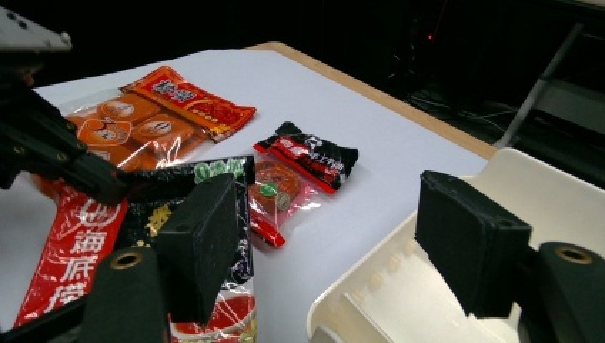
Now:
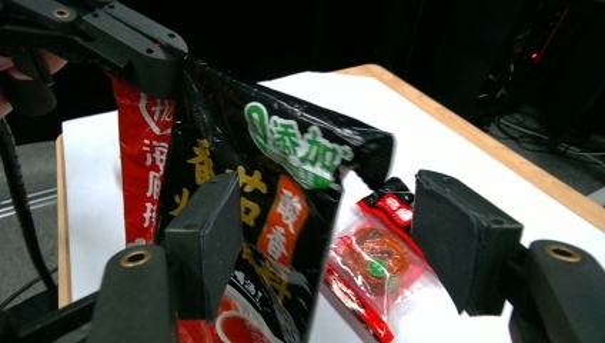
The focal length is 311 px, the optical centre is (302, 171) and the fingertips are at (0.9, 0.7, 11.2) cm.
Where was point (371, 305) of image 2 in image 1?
[264, 219]
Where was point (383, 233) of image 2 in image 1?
[274, 164]
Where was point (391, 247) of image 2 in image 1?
[282, 173]
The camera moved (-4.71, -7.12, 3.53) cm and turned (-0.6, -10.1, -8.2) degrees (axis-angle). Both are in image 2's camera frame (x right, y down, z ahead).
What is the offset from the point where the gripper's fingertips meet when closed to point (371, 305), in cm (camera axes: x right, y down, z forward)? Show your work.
Match in image 1: (264, 219)
Lens distortion: small
Corrected for the turn = (264, 219) rotated by (0.6, 10.1, 8.2) degrees = (313, 213)
Disparity in y = 213 - 305 = -92 px
Pixels from centre = 213 - 171 = 42 px
Depth = (focal length × move down - pixels from centre × move ahead) / disparity = (311 × (-7.12) - 42 × 3.53) / (-92) = (-2214.32 - 148.26) / (-92) = -2362.58 / (-92) = 25.7 cm
Right of the camera = (x - centre x) × depth / focal length = (371 - 302) × 25.7 / 311 = 5.7 cm
Down from the camera = (y - centre y) × depth / focal length = (305 - 171) × 25.7 / 311 = 11.1 cm
From the fingertips = (right, down, depth) - fingertips = (5.7, 11.1, 25.7) - (0.9, 0.7, 11.2) = (4.8, 10.4, 14.5) cm
Between the fingers? no
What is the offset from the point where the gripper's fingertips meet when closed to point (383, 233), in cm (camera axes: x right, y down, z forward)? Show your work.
Match in image 1: (274, 164)
Lens distortion: small
Corrected for the turn = (274, 164) rotated by (0.6, 10.1, 8.2) degrees = (330, 161)
Disparity in y = 161 - 233 = -72 px
Pixels from centre = 161 - 171 = -10 px
Depth = (focal length × move down - pixels from centre × move ahead) / disparity = (311 × (-7.12) - (-10) × 3.53) / (-72) = (-2214.32 - (-35.3)) / (-72) = -2179.02 / (-72) = 30.3 cm
Right of the camera = (x - centre x) × depth / focal length = (383 - 302) × 30.3 / 311 = 7.9 cm
Down from the camera = (y - centre y) × depth / focal length = (233 - 171) × 30.3 / 311 = 6.0 cm
From the fingertips = (right, down, depth) - fingertips = (7.9, 6.0, 30.3) - (0.9, 0.7, 11.2) = (7.0, 5.3, 19.1) cm
Between the fingers? no
